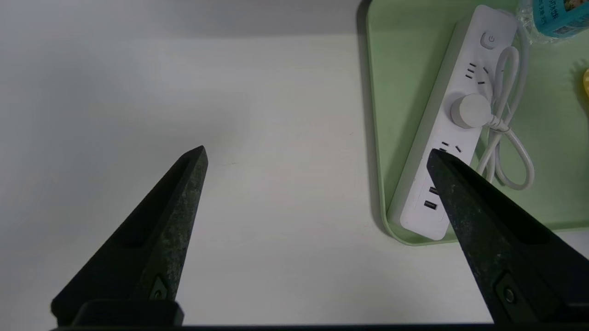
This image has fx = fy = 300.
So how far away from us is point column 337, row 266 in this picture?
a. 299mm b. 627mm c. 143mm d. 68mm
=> a
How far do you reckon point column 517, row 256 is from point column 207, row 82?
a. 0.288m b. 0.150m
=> a
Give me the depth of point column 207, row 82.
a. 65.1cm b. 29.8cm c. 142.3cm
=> b
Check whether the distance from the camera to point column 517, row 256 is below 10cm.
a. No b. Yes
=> b
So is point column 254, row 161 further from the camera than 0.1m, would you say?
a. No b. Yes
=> b
